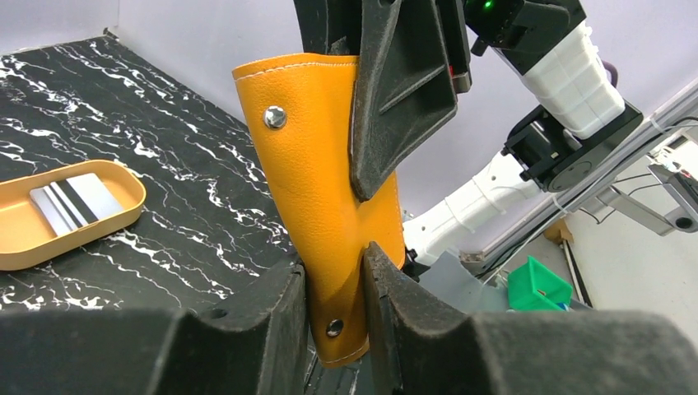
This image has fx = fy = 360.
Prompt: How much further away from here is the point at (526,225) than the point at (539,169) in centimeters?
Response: 33.2 cm.

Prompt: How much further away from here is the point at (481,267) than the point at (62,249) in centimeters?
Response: 42.1 cm.

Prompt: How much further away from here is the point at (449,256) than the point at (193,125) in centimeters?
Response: 11.8 cm.

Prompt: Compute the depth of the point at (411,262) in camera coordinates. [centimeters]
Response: 52.7 cm.

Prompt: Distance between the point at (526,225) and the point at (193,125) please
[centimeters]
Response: 73.6 cm.

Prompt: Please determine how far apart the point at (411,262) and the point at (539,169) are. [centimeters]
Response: 21.3 cm.

